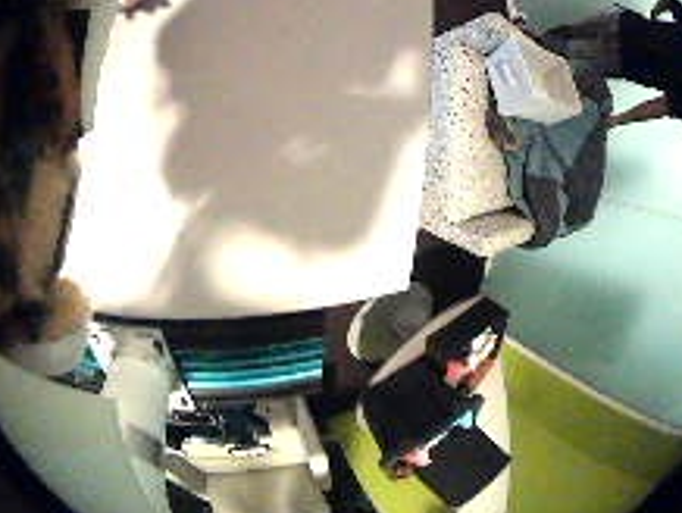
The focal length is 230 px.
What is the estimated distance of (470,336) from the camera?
84.6cm

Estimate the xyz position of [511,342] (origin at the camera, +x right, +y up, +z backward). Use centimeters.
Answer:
(126.7, -74.4, -154.2)

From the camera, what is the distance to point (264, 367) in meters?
0.37

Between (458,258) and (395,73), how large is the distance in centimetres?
161.1

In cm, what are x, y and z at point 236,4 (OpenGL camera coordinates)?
(-10.7, 22.4, -12.2)

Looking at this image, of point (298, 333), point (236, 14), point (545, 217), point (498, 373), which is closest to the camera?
point (236, 14)

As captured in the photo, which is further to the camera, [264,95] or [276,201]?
[276,201]

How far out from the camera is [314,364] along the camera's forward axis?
1.310ft

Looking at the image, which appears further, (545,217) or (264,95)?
(545,217)

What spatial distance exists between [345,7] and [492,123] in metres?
0.78

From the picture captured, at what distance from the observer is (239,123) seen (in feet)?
0.59

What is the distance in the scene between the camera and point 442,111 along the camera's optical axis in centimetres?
66.4

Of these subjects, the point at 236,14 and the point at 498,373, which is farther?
the point at 498,373

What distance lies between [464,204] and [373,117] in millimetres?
685

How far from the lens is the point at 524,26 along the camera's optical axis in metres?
0.64

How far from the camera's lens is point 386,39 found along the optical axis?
0.18 m

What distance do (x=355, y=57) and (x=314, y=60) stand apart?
4.7 centimetres

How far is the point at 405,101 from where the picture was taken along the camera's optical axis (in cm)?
22.7

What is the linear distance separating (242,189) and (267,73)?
11.4 centimetres

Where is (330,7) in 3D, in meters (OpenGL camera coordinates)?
(-0.015, 0.250, -0.150)

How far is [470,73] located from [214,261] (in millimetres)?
907

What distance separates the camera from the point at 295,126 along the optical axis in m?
0.20

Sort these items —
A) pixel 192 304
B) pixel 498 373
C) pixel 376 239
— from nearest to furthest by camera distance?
pixel 192 304 → pixel 376 239 → pixel 498 373
